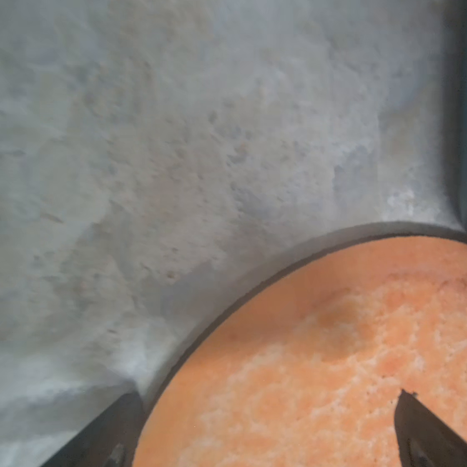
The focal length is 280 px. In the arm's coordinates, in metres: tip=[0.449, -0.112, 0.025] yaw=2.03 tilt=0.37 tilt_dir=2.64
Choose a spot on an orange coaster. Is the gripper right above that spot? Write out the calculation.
Orange coaster: pixel (398, 313)
Where the gripper would land: (268, 382)
Error right in the image ≈ 0.054 m
Error up in the image ≈ 0.017 m
Image right, in the arm's axes = (cos(yaw), sin(yaw)) = (cos(2.03), sin(2.03)) = (-0.443, 0.896)
Image up, in the arm's axes = (-sin(yaw), cos(yaw)) = (-0.896, -0.443)
Move = error right × image right + error up × image up = 0.054 × (-0.443, 0.896) + 0.017 × (-0.896, -0.443) = (-0.039, 0.041) m
New position = tip + move = (0.449, -0.112) + (-0.039, 0.041) = (0.410, -0.071) m
Distance to move = √((-0.039)² + 0.041²) = 0.057 m
Lined up (within 0.02 m)? 0.057 ≥ 0.02, so no
